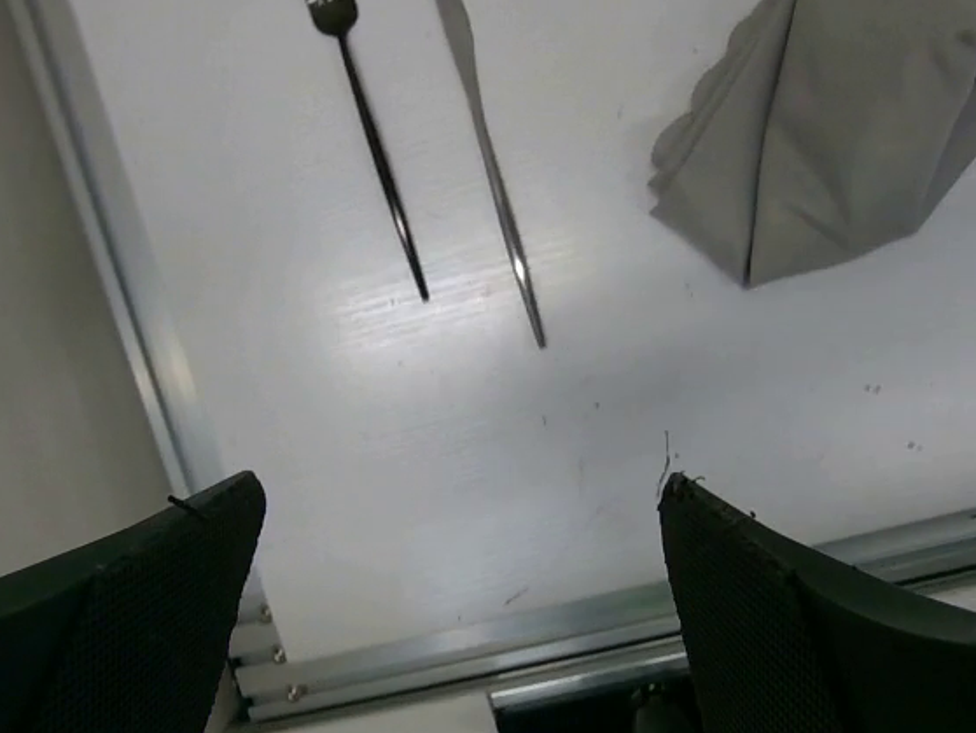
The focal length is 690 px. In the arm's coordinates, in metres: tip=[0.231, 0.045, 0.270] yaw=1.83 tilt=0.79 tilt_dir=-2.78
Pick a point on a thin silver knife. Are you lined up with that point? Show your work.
Thin silver knife: at (452, 7)
Going straight down, the gripper lands at: (522, 394)
Gap right in the image ≈ -0.041 m
Gap up in the image ≈ 0.216 m
Image right, in the arm's axes = (cos(yaw), sin(yaw)) = (cos(1.83), sin(1.83)) = (-0.256, 0.967)
Image up, in the arm's axes = (-sin(yaw), cos(yaw)) = (-0.967, -0.256)
Move = gap right × image right + gap up × image up = -0.041 × (-0.256, 0.967) + 0.216 × (-0.967, -0.256) = (-0.198, -0.095) m
Goal = tip + move = (0.231, 0.045) + (-0.198, -0.095) = (0.033, -0.050) m
Distance to move = √((-0.198)² + (-0.095)²) = 0.220 m
Lined up (within 0.02 m)? 0.220 ≥ 0.02, so no
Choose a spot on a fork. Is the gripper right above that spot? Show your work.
Fork: at (334, 7)
Going straight down, the gripper lands at: (522, 394)
Gap right in the image ≈ -0.107 m
Gap up in the image ≈ 0.218 m
Image right, in the arm's axes = (cos(yaw), sin(yaw)) = (cos(1.83), sin(1.83)) = (-0.256, 0.967)
Image up, in the arm's axes = (-sin(yaw), cos(yaw)) = (-0.967, -0.256)
Move = gap right × image right + gap up × image up = -0.107 × (-0.256, 0.967) + 0.218 × (-0.967, -0.256) = (-0.183, -0.159) m
Goal = tip + move = (0.231, 0.045) + (-0.183, -0.159) = (0.048, -0.114) m
Distance to move = √((-0.183)² + (-0.159)²) = 0.242 m
Lined up (within 0.02 m)? 0.242 ≥ 0.02, so no
